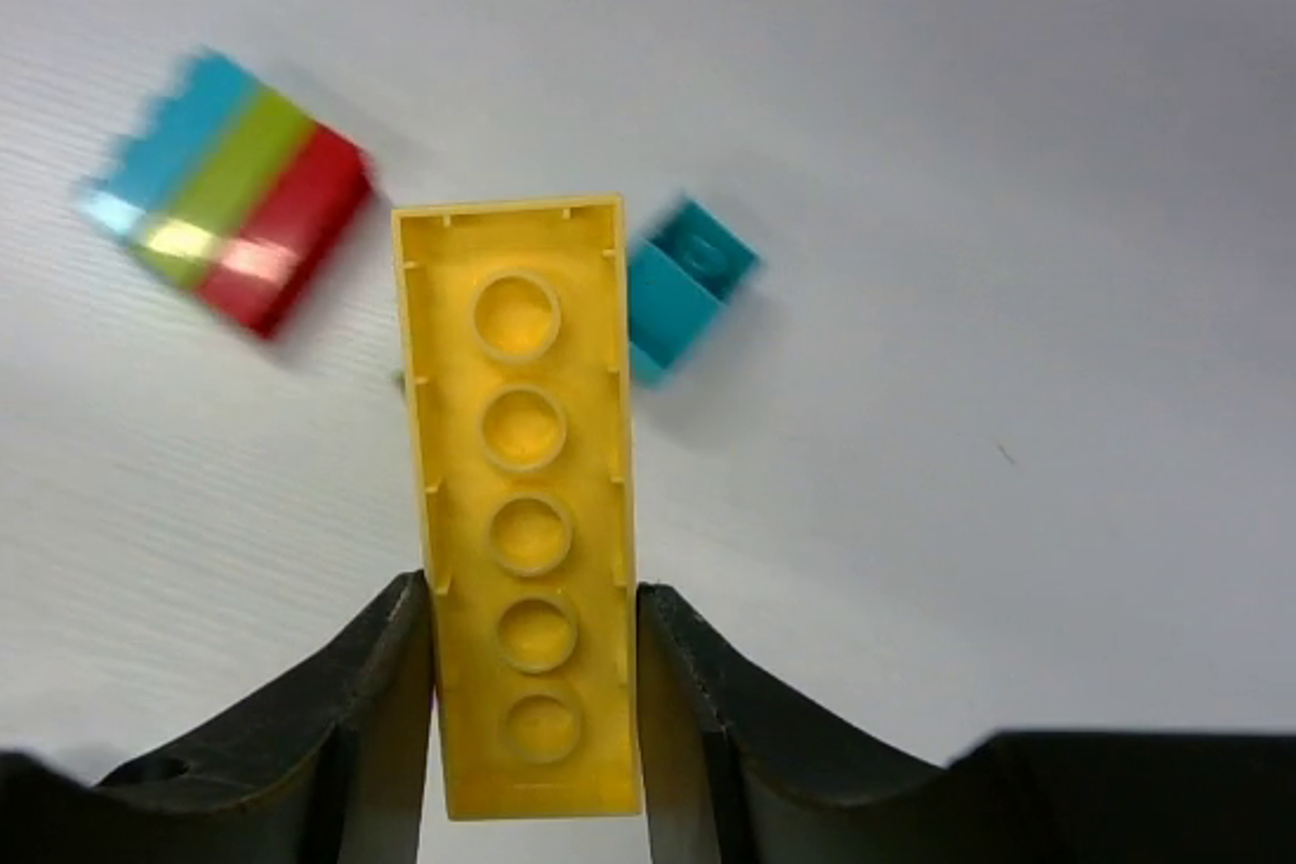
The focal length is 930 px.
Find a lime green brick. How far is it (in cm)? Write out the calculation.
Position in the image: (182, 238)
Opposite edges: (158, 272), (286, 102)
Size in the image = sqrt((286 - 158)^2 + (272 - 102)^2) = 213 px
Actual size ≈ 6.2 cm
Depth = focal length * actual size / size in the image = 930 * 6.2 / 213 = 27.1 cm
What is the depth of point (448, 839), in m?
0.29
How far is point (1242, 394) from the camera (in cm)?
31.5
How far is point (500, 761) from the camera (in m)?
0.14
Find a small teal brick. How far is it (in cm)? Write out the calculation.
Position in the image: (189, 118)
Opposite edges: (99, 225), (233, 65)
Size in the image = sqrt((233 - 99)^2 + (225 - 65)^2) = 209 px
Actual size ≈ 6.1 cm
Depth = focal length * actual size / size in the image = 930 * 6.1 / 209 = 27.1 cm
